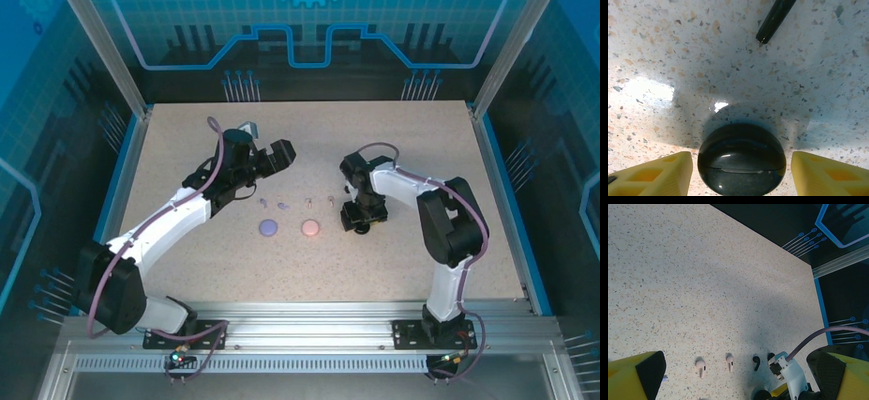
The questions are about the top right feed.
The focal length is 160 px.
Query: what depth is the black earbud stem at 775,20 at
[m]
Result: 0.059 m
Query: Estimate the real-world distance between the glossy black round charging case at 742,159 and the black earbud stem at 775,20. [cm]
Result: 6.2 cm
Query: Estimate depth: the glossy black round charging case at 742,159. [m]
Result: 0.077 m
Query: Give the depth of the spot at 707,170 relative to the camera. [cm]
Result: 8.2 cm
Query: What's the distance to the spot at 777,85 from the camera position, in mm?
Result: 80 mm
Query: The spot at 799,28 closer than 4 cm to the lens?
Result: No
